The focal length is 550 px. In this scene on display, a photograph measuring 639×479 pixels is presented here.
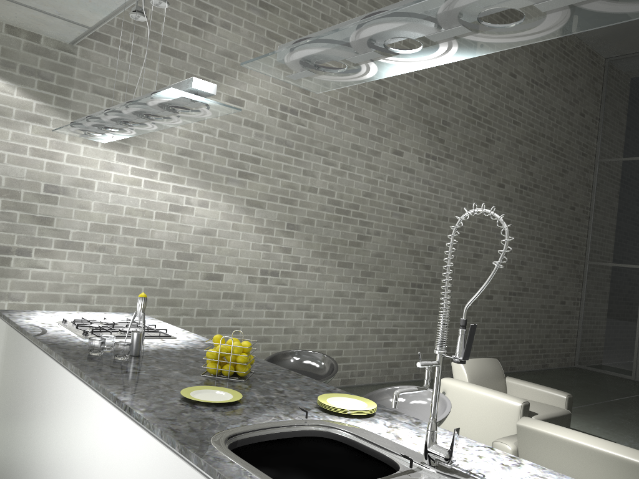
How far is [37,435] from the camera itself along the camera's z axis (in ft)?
8.06

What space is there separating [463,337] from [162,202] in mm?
4024

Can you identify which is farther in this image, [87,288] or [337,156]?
[337,156]

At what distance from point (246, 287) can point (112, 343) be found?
3168 mm

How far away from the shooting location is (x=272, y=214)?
584 cm

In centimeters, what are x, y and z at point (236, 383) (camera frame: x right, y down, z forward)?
(-33, 58, 221)

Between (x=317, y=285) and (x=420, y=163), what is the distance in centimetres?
230

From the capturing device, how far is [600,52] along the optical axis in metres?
10.5

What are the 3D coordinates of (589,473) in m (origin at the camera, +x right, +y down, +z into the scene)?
(1.47, 1.27, 3.01)

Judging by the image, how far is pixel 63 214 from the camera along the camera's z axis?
450cm

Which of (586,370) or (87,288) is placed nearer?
(87,288)

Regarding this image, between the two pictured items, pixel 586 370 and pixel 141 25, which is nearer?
pixel 141 25

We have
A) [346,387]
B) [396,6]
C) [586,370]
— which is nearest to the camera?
[396,6]

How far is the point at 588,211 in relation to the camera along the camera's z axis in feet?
34.8

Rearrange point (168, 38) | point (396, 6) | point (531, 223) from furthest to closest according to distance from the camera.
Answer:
point (531, 223) → point (168, 38) → point (396, 6)

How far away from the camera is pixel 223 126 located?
5.41 m

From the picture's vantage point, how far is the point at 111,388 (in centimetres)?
193

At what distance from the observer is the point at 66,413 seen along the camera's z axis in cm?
220

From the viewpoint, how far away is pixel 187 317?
5263 millimetres

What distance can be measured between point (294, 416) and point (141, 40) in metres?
4.07

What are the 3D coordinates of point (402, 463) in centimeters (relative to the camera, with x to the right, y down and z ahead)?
(23, 63, 157)

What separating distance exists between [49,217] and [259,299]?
2203mm

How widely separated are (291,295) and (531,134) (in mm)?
5445
